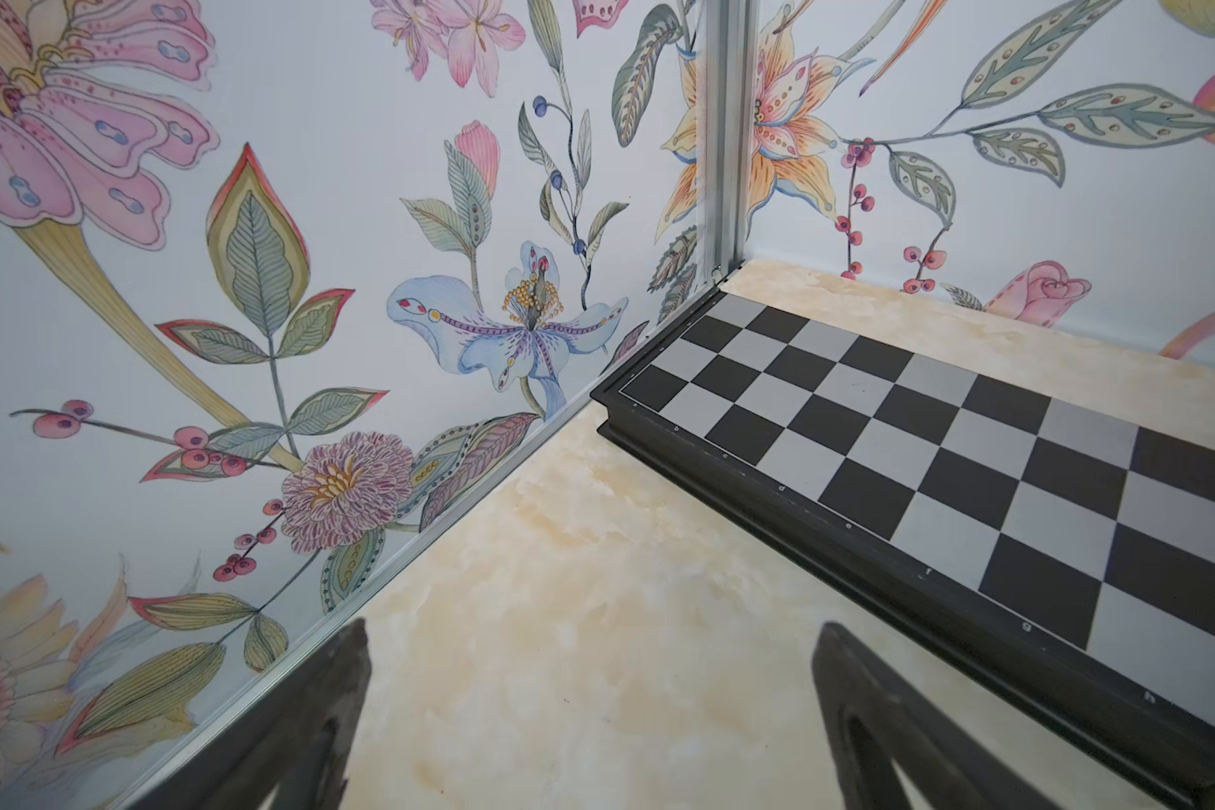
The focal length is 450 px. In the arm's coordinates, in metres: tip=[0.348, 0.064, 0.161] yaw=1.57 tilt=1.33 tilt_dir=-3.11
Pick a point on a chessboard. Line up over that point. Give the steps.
Chessboard: at (1056, 521)
Where the gripper would land: (642, 806)
Offset right in the image ≈ 0.207 m
Offset up in the image ≈ 0.085 m
Image right, in the arm's axes = (cos(yaw), sin(yaw)) = (cos(1.57), sin(1.57)) = (0.001, 1.000)
Image up, in the arm's axes = (-sin(yaw), cos(yaw)) = (-1.000, 0.001)
Move = offset right * image right + offset up * image up = 0.207 * (0.001, 1.000) + 0.085 * (-1.000, 0.001) = (-0.085, 0.207) m
Goal = tip + move = (0.348, 0.064) + (-0.085, 0.207) = (0.263, 0.271) m
Length of the move = sqrt((-0.085)^2 + 0.207^2) = 0.224 m
Already lined up (within 0.02 m)? 0.224 >= 0.02, so no
